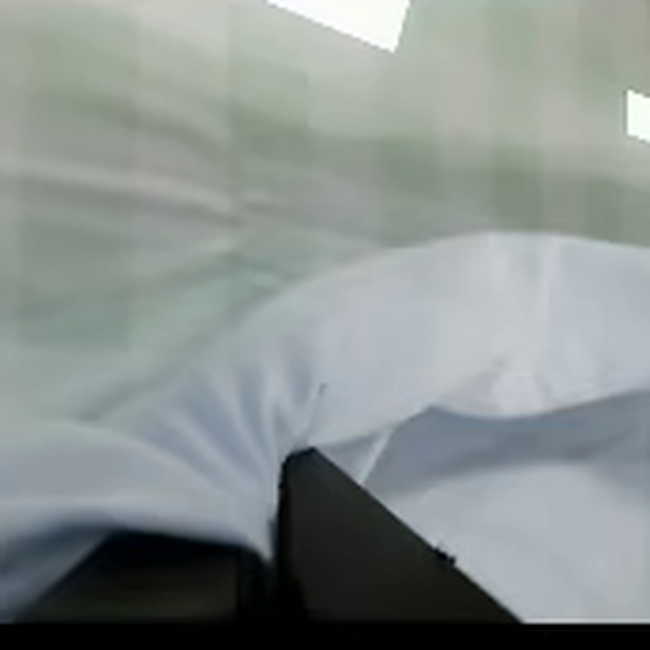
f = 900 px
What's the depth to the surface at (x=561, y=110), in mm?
481 mm

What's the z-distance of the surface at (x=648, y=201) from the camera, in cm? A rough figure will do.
53 cm

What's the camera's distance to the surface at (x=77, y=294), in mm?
280 mm

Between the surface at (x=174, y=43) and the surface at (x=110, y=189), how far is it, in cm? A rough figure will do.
6 cm

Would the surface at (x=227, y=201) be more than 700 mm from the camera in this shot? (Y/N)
N

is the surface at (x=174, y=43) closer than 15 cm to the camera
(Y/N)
N

